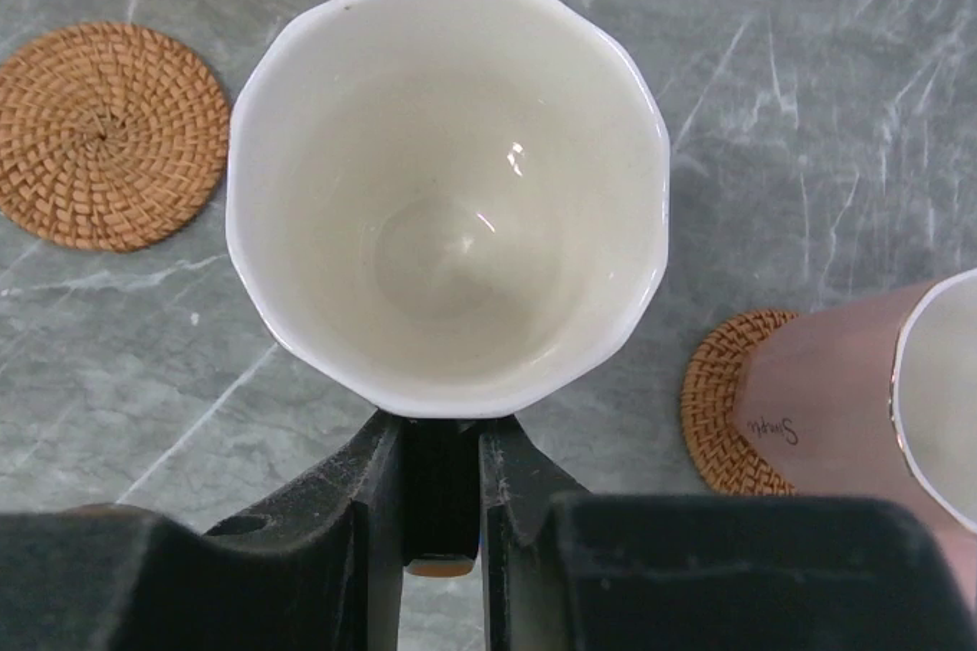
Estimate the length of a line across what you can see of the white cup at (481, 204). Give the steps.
True span ≈ 8.0 cm
Edges: (227, 204), (667, 204)
Span in pixels = 667 - 227 = 440 px
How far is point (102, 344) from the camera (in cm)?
26.5
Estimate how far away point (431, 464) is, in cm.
12.4
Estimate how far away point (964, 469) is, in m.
0.216
